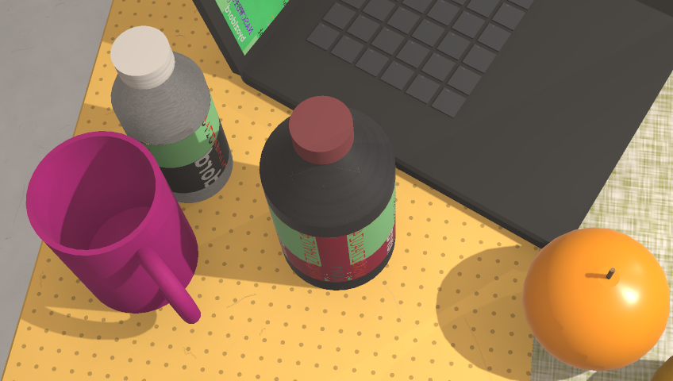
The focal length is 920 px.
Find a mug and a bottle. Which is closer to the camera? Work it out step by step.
Mug: pixel (104, 209), depth ≈ 55.6 cm
Bottle: pixel (170, 113), depth ≈ 48.5 cm
Compare the depths: 48.5 < 55.6
Closer to the camera: bottle
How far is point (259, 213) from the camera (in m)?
0.567
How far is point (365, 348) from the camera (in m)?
0.528
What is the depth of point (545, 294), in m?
0.475
